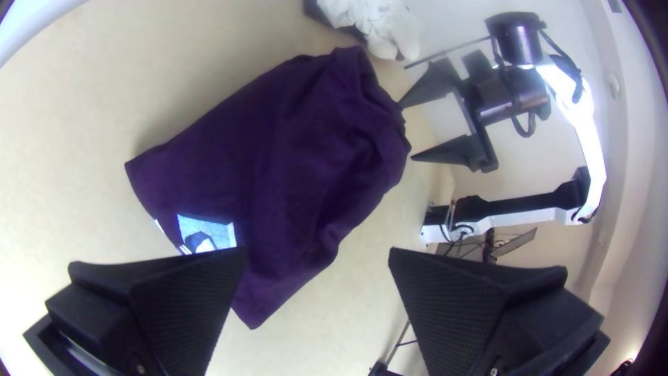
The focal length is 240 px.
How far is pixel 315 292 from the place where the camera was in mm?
292

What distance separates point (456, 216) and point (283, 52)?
1.498ft

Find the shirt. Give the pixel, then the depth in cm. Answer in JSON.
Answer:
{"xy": [279, 159], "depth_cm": 20.2}

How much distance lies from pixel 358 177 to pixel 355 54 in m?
0.140

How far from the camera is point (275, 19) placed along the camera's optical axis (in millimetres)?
293

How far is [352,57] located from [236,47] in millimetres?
145

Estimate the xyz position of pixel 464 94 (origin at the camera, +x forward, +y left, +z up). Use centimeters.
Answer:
(23.1, -17.6, 11.8)

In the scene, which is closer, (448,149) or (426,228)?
(448,149)

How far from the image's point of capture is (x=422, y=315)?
76 mm

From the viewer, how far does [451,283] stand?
6.1cm

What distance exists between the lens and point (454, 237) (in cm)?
46.1

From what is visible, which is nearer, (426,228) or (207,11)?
(207,11)

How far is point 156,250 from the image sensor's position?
0.591 ft

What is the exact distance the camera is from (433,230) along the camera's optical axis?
0.479 meters

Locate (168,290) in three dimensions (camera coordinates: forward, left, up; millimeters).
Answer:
(51, 39, -26)

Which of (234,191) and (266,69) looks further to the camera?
(266,69)

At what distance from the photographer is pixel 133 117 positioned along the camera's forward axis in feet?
0.564

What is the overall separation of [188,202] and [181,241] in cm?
3.3
